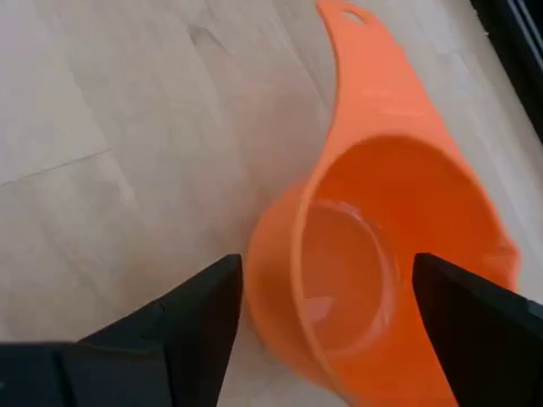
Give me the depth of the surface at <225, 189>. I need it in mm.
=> 140
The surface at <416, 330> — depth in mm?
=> 140
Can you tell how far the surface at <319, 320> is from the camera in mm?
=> 141
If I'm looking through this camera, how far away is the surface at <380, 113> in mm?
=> 109
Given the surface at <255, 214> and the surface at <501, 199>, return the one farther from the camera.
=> surface at <501, 199>
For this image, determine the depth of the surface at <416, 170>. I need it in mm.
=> 126
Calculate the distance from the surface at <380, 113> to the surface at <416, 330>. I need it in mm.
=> 87
